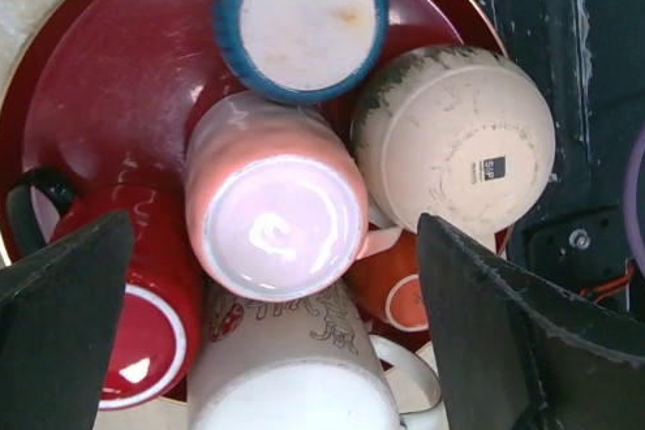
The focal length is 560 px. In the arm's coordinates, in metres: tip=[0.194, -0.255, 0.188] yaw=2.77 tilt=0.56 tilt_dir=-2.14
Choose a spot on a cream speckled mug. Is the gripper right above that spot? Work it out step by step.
Cream speckled mug: pixel (454, 137)
Going straight down, the gripper lands at: (252, 113)
Gap right in the picture ≈ 0.088 m
Gap up in the picture ≈ -0.005 m
Picture right, in the arm's axes = (cos(yaw), sin(yaw)) = (cos(2.77), sin(2.77)) = (-0.932, 0.363)
Picture up, in the arm's axes = (-sin(yaw), cos(yaw)) = (-0.363, -0.932)
Move = gap right · picture right + gap up · picture up = 0.088 · (-0.932, 0.363) + (-0.005) · (-0.363, -0.932) = (-0.080, 0.037) m
New position = tip + move = (0.194, -0.255) + (-0.080, 0.037) = (0.114, -0.218) m
Length of the move = √((-0.080)² + 0.037²) = 0.088 m
Lined up (within 0.02 m)? 0.088 ≥ 0.02, so no
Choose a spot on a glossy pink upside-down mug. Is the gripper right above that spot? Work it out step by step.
Glossy pink upside-down mug: pixel (275, 209)
Going straight down, the gripper lands at: (252, 113)
Gap right in the picture ≈ 0.009 m
Gap up in the picture ≈ -0.033 m
Picture right, in the arm's axes = (cos(yaw), sin(yaw)) = (cos(2.77), sin(2.77)) = (-0.932, 0.363)
Picture up, in the arm's axes = (-sin(yaw), cos(yaw)) = (-0.363, -0.932)
Move = gap right · picture right + gap up · picture up = 0.009 · (-0.932, 0.363) + (-0.033) · (-0.363, -0.932) = (0.004, 0.034) m
New position = tip + move = (0.194, -0.255) + (0.004, 0.034) = (0.198, -0.221) m
Length of the move = √(0.004² + 0.034²) = 0.034 m
Lined up (within 0.02 m)? 0.034 ≥ 0.02, so no
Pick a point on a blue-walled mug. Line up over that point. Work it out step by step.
Blue-walled mug: pixel (304, 13)
Going straight down, the gripper lands at: (252, 113)
Gap right in the picture ≈ 0.024 m
Gap up in the picture ≈ 0.047 m
Picture right, in the arm's axes = (cos(yaw), sin(yaw)) = (cos(2.77), sin(2.77)) = (-0.932, 0.363)
Picture up, in the arm's axes = (-sin(yaw), cos(yaw)) = (-0.363, -0.932)
Move = gap right · picture right + gap up · picture up = 0.024 · (-0.932, 0.363) + 0.047 · (-0.363, -0.932) = (-0.039, -0.035) m
New position = tip + move = (0.194, -0.255) + (-0.039, -0.035) = (0.155, -0.290) m
Length of the move = √((-0.039)² + (-0.035)²) = 0.052 m
Lined up already (within 0.02 m)? 0.052 ≥ 0.02, so no
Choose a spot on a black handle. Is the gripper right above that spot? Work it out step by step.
Black handle: pixel (18, 214)
Going straight down, the gripper lands at: (252, 113)
Gap right in the picture ≈ -0.110 m
Gap up in the picture ≈ -0.047 m
Picture right, in the arm's axes = (cos(yaw), sin(yaw)) = (cos(2.77), sin(2.77)) = (-0.932, 0.363)
Picture up, in the arm's axes = (-sin(yaw), cos(yaw)) = (-0.363, -0.932)
Move = gap right · picture right + gap up · picture up = -0.110 · (-0.932, 0.363) + (-0.047) · (-0.363, -0.932) = (0.120, 0.004) m
New position = tip + move = (0.194, -0.255) + (0.120, 0.004) = (0.314, -0.251) m
Length of the move = √(0.120² + 0.004²) = 0.120 m
Lined up (within 0.02 m)? 0.120 ≥ 0.02, so no
